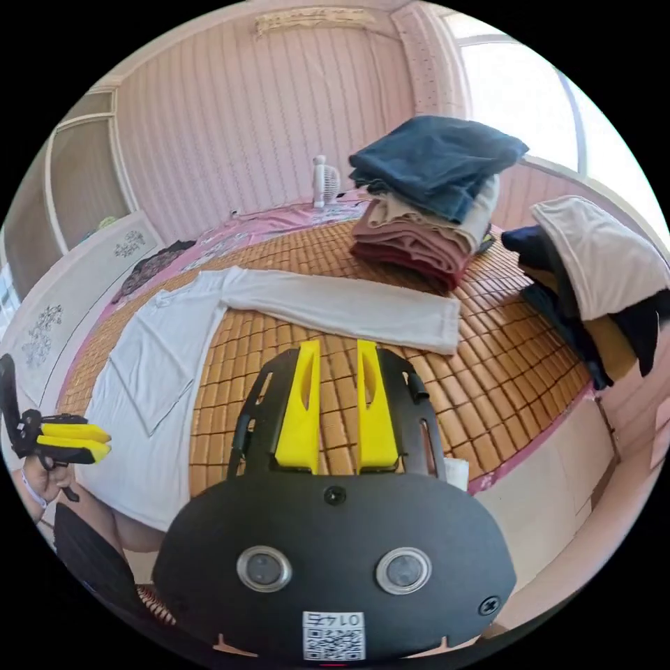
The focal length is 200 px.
* **measured depth of the point at x=390, y=277:** 35cm
* **more distant of the point at x=299, y=241 / the point at x=322, y=303:** The point at x=299, y=241
* **dist the point at x=299, y=241 to the point at x=390, y=277:** 36cm
